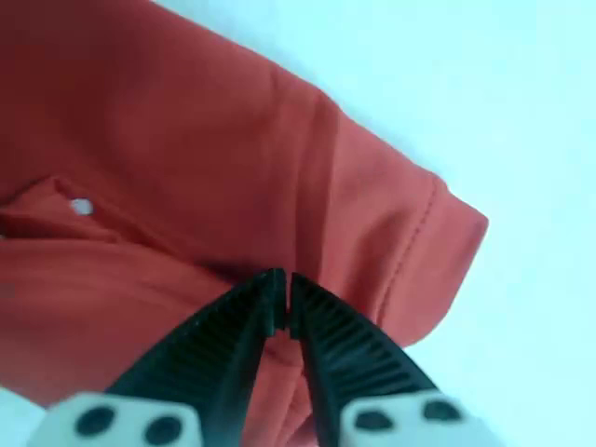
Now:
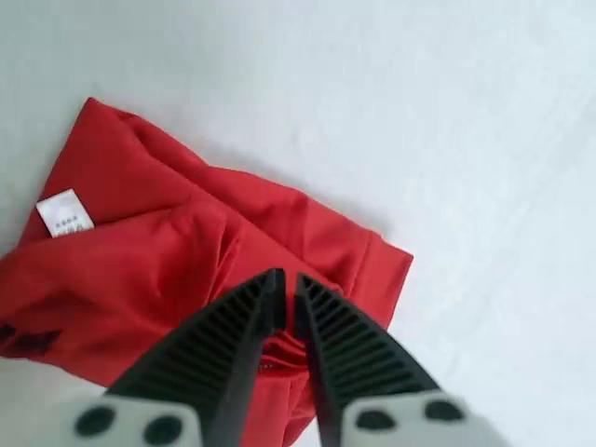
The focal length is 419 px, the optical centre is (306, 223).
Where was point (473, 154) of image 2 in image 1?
[546, 51]
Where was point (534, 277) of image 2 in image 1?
out of view
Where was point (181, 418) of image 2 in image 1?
on the gripper
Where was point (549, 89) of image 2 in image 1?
out of view
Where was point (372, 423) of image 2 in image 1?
on the gripper
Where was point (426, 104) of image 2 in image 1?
out of view
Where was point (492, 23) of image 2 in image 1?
out of view
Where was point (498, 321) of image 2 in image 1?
[543, 313]
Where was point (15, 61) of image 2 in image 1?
out of view
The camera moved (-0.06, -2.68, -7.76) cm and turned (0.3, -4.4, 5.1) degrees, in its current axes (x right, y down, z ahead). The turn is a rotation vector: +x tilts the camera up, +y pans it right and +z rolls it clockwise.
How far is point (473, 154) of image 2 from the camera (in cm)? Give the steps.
In image 1: (546, 51)
Lens distortion: small
Corrected for the turn = (546, 51) rotated by (-0.3, 4.4, -5.1) degrees = (573, 22)
Parallax in y = 22 - 154 = -132 px
Pixels from centre = 22 - 223 = -201 px
Depth = (focal length · move down - pixels from centre · move ahead) / parallax = (419 · (-2.68) - (-201) · (-7.76)) / (-132) = (-1122.92 - 1559.76) / (-132) = -2682.68 / (-132) = 20.3 cm
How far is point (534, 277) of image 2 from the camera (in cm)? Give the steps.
In image 1: out of view, so can't triangulate
Depth ≈ 22.1 cm
